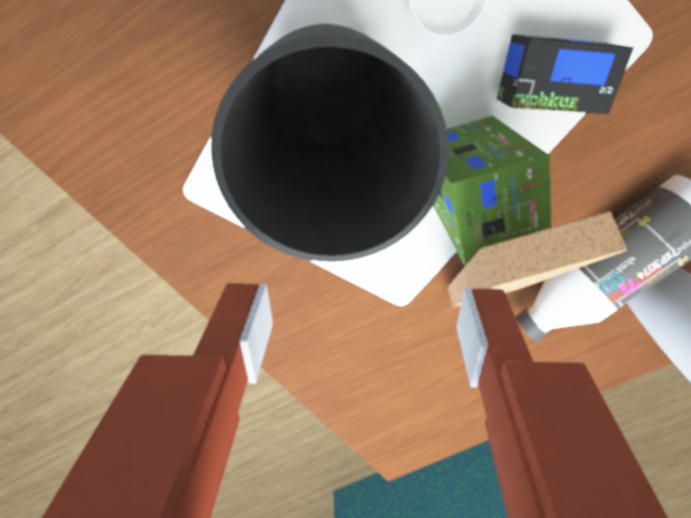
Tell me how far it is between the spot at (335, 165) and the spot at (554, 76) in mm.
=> Approx. 161mm.
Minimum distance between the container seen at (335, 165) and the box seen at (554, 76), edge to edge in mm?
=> Approx. 85mm.
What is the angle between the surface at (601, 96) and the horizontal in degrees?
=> Approx. 0 deg.
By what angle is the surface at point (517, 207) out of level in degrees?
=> Approx. 0 deg.
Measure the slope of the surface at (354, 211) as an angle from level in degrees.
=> Approx. 90 deg.
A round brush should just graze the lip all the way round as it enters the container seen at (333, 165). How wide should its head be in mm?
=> Approx. 85mm.
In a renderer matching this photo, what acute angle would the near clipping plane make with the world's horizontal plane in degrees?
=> Approx. 34 deg.
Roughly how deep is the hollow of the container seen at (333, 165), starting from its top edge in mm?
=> Approx. 144mm.
